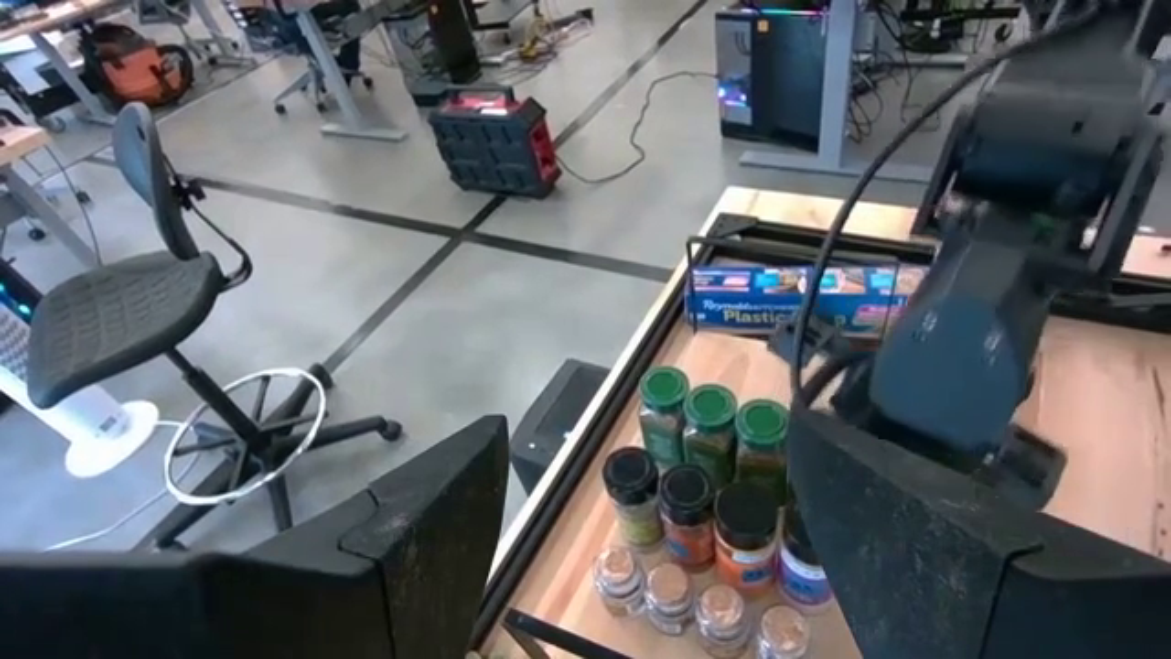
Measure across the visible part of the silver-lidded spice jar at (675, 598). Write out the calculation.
True span ≈ 3.4 cm
Edge pixels: (646, 598), (692, 598)
Span in the image = 692 − 646 = 46 px
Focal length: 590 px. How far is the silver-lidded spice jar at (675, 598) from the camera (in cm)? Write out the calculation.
Distance = focal length × true span ÷ span in the image = 590 × 3.4 ÷ 46 = 43.6 cm
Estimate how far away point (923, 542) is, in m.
0.07
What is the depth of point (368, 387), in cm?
197.4
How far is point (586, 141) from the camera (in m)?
2.97
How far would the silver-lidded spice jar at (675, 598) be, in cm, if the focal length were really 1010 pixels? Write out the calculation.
Distance = focal length × true span ÷ span in the image = 1010 × 3.4 ÷ 46 = 74.7 cm
